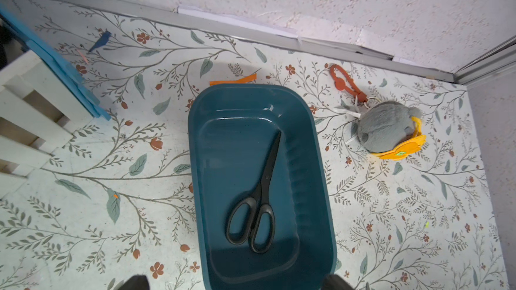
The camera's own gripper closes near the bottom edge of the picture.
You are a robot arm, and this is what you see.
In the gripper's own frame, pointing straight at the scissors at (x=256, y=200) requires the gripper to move down.
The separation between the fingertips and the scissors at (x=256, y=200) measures 20 centimetres.
